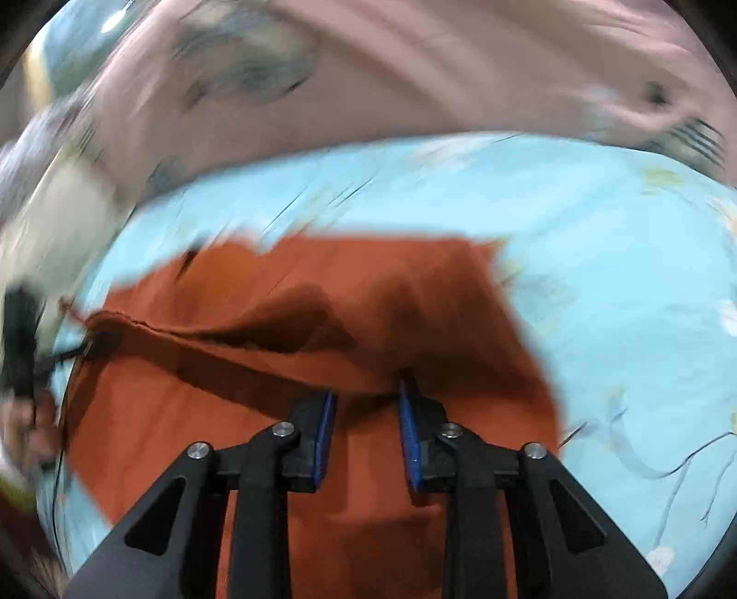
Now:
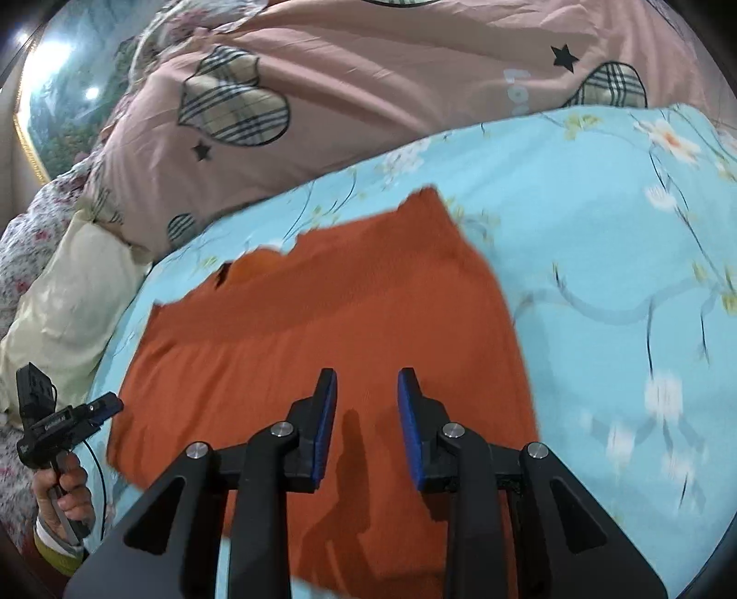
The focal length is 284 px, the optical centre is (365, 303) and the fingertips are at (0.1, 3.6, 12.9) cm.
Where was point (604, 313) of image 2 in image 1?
[646, 469]
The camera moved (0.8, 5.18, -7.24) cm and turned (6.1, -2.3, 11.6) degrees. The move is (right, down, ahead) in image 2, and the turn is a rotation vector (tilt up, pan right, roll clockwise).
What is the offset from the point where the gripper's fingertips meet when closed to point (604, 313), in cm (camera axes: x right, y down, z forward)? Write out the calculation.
Same point in image 1: (646, 469)
Lens distortion: too large to triangulate
Depth by eye ≈ 12.7 cm
Right of the camera ≈ 14.6 cm
Down from the camera ≈ 0.6 cm
Offset = (right, down, depth) − fingertips = (14.6, 0.6, 12.7) − (0.1, 3.6, 12.9) = (14.5, -3.0, -0.2) cm
Between the fingers? no
